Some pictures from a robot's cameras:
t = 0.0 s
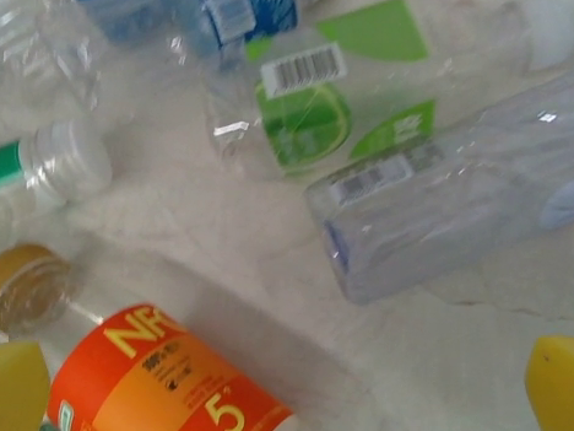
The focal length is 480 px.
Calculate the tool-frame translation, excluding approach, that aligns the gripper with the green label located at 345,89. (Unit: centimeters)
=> Correction is 2.5 cm to the right and 2.0 cm up.
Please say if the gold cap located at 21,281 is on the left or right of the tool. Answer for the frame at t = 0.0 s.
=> The gold cap located at 21,281? left.
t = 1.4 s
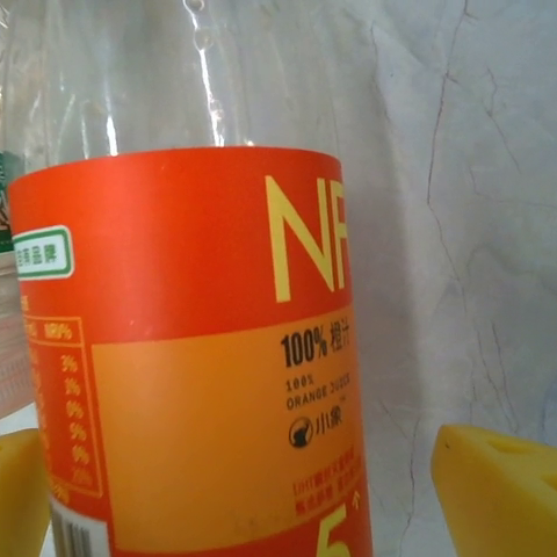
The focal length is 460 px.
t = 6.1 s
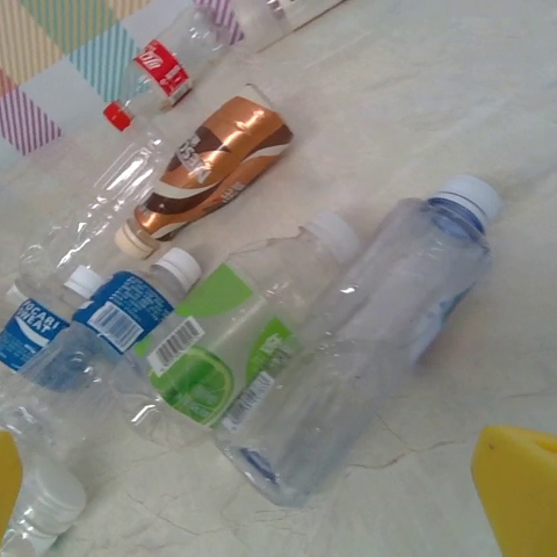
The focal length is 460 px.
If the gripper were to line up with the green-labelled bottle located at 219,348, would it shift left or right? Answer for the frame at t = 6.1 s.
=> Left, judging by the image.
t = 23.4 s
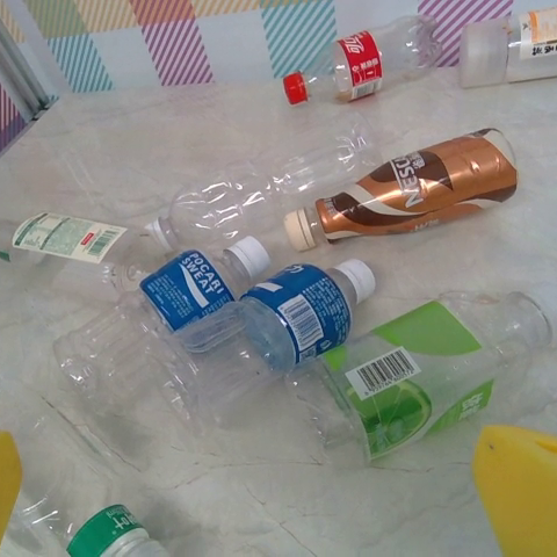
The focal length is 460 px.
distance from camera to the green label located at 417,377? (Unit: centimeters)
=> Around 22.6 cm.
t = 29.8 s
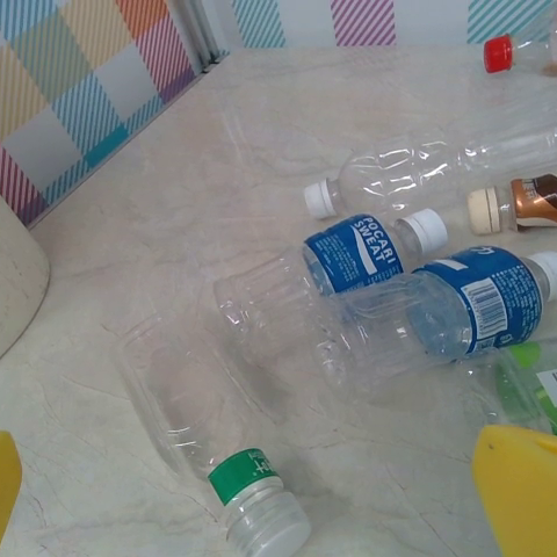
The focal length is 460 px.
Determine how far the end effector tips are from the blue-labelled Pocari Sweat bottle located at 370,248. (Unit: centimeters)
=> It's 21.6 cm.
